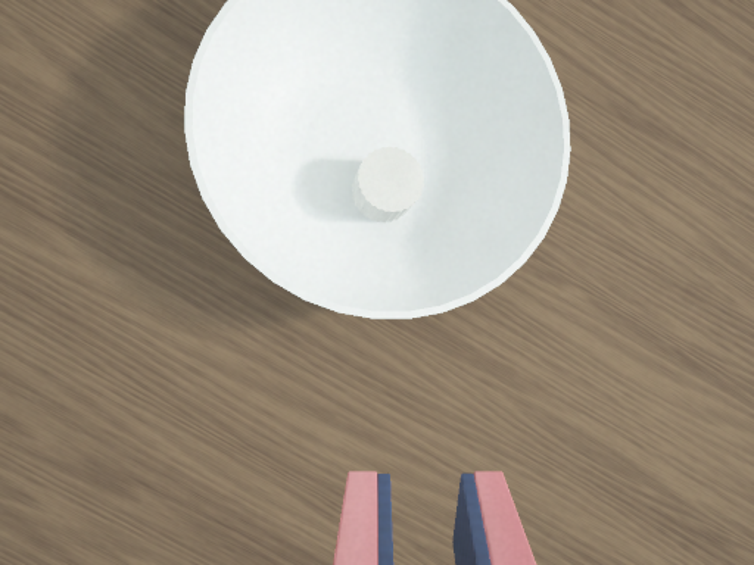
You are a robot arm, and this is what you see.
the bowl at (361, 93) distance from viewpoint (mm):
278
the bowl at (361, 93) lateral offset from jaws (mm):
14 left
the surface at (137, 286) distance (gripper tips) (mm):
192
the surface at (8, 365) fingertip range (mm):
214
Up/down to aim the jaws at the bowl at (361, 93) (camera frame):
up
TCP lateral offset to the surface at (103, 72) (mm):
134 left
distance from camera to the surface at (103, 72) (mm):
262
